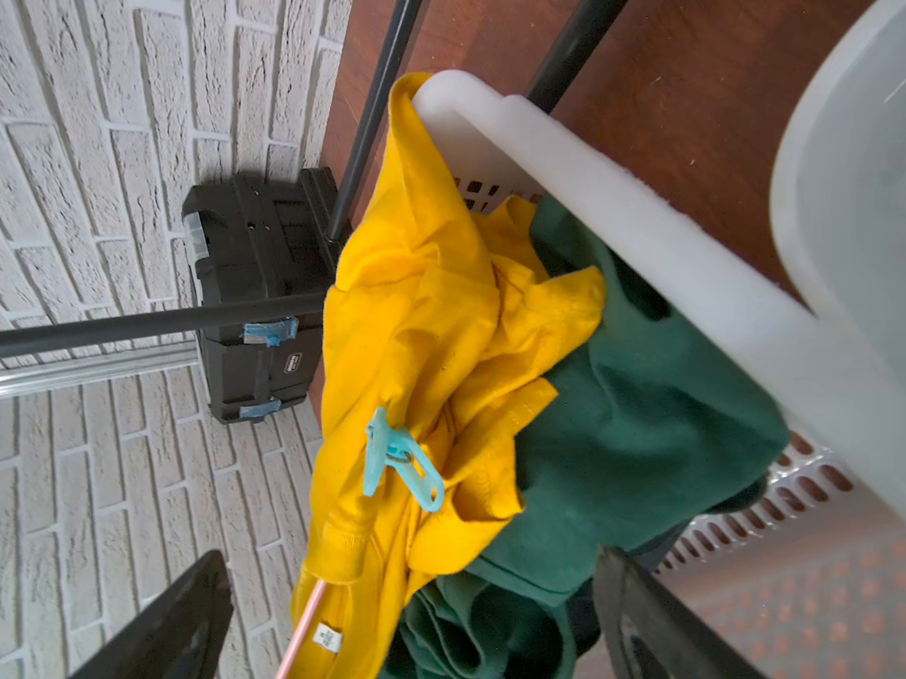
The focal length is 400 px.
Q1. How far sideways, vertically and forward or back is the yellow t-shirt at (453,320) from the tool tip?
A1. right: 0.5 inches, up: 1.0 inches and forward: 3.3 inches

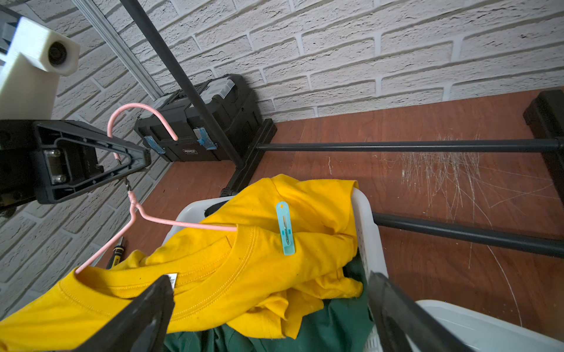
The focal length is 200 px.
Q2. How far sideways, vertically and forward or back is the yellow t-shirt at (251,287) from the tool tip?
A2. left: 0.9 inches, down: 4.4 inches and forward: 3.0 inches

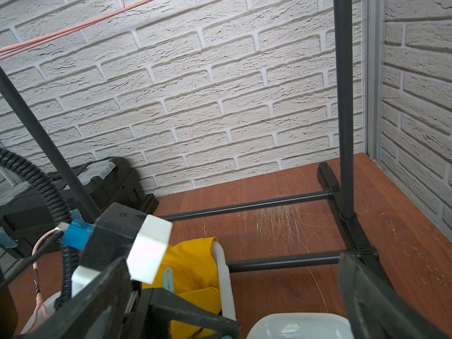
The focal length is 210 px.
Q3. How far sideways, vertically and forward or back is the teal clothespin from the tool tip?
A3. left: 4.1 inches, down: 9.1 inches and forward: 5.7 inches

